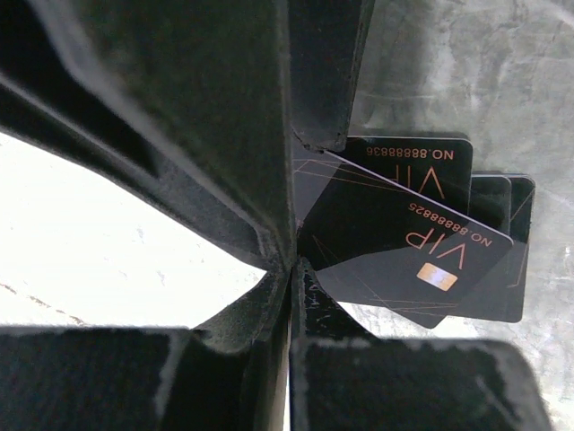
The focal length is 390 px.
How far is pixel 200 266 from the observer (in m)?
0.189

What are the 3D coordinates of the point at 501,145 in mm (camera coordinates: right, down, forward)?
(58, -19, 100)

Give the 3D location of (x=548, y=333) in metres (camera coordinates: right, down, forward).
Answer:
(0.087, 0.039, 0.122)

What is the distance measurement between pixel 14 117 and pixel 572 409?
185mm

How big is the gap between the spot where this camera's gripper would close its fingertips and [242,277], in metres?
0.038

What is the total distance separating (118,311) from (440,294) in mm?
204

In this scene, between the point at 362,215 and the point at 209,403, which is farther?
the point at 362,215

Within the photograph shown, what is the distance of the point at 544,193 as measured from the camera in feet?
0.333

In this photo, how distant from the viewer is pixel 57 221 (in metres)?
0.227

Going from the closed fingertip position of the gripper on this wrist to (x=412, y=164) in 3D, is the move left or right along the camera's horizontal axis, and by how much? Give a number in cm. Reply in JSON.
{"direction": "right", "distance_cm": 3.4}

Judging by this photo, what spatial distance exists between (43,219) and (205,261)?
0.380ft

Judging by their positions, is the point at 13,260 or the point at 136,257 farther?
the point at 13,260

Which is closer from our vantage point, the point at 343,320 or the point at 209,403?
the point at 209,403

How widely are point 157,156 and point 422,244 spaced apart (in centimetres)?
8.9

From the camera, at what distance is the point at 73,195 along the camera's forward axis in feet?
0.673

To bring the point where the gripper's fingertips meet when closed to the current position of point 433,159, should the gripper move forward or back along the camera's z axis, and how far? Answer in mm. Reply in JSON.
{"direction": "back", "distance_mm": 41}

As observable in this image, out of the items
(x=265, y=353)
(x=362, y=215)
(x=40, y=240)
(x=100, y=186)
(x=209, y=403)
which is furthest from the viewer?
(x=40, y=240)

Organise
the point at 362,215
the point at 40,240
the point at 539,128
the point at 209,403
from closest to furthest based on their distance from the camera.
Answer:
the point at 209,403
the point at 539,128
the point at 362,215
the point at 40,240

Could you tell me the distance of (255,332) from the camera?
3.01 inches

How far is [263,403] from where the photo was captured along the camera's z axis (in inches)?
2.51

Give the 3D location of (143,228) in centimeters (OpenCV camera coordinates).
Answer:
(-6.9, 0.6, 19.3)

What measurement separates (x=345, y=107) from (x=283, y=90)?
4.8cm

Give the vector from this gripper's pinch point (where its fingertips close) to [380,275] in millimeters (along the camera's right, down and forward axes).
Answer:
(31, 3, -12)

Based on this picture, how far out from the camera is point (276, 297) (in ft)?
0.325

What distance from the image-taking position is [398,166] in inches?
4.51

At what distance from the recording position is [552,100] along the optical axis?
0.295 ft

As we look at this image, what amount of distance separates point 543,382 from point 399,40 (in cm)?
12.8
